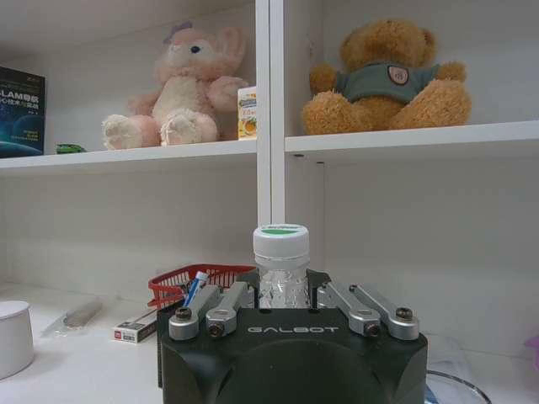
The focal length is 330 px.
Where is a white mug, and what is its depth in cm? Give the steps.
Location: (13, 337)
Edges: (17, 300), (17, 373)
Span in pixels = 373 − 300 = 73 px
Real span ≈ 10.8 cm
Distance from the camera = focal length × real span / span in pixels = 330 × 10.8 / 73 = 48.8 cm
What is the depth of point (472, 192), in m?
0.549
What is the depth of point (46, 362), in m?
0.535
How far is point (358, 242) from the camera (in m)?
0.624
